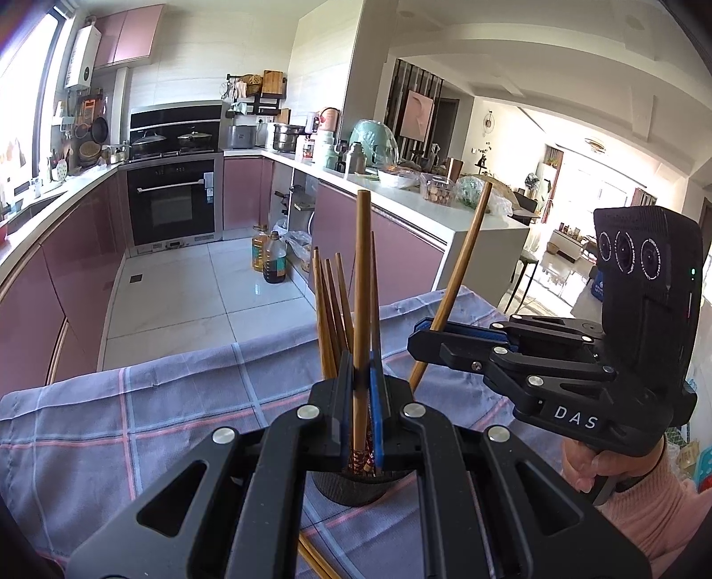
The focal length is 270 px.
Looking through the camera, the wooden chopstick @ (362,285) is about 112 millimetres away.
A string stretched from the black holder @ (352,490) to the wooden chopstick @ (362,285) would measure 173 millimetres.
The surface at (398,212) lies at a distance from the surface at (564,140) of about 6184 millimetres.
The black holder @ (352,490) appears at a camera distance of 174 millimetres.
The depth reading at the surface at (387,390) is 93 millimetres.
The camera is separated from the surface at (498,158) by 4359 millimetres.
